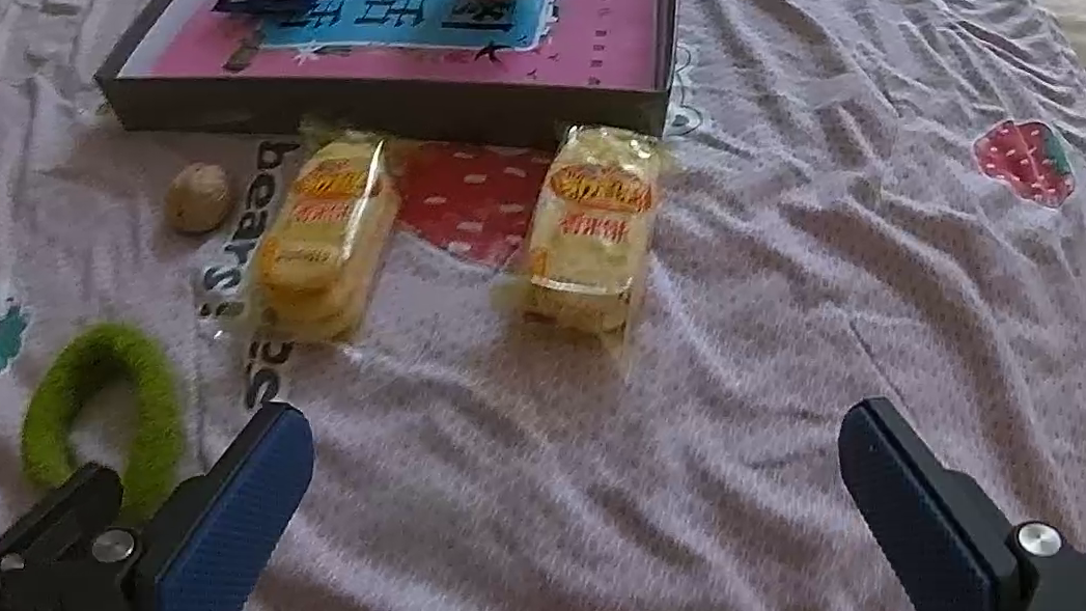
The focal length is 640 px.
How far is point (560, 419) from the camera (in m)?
0.191
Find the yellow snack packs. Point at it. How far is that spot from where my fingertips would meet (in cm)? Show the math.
Where the fingertips would meet: pixel (585, 397), depth: about 12.9 cm
Yellow snack packs: pixel (592, 244), depth: about 20.9 cm
Forward = object depth - fingertip depth = 20.9 - 12.9 = 8.0 cm
Right of the fingertips: about 0.3 cm
Down from the fingertips: about -2.9 cm
Straight-line distance = sqrt(forward^2 + right^2 + down^2) = sqrt(8.0^2 + 0.3^2 + (-2.9)^2) = 8.5 cm
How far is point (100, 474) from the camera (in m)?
0.125
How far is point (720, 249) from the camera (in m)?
0.236
